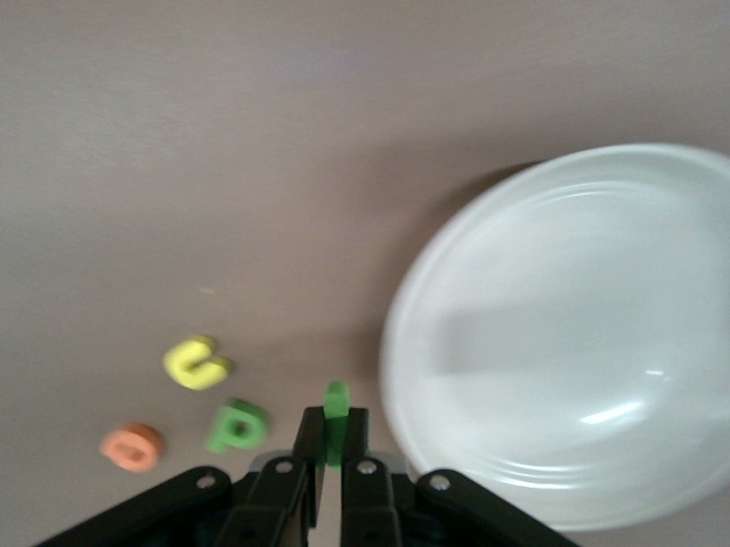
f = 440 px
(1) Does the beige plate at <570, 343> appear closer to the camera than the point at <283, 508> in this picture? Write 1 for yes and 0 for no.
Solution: 0
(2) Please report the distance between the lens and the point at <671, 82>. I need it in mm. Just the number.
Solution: 189
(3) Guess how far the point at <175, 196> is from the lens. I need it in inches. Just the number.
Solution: 8.0
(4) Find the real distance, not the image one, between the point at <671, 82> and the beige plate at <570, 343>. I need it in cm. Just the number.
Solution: 12.6
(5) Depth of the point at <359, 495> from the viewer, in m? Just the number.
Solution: 0.106
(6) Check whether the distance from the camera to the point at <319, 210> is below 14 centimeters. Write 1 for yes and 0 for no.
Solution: 0
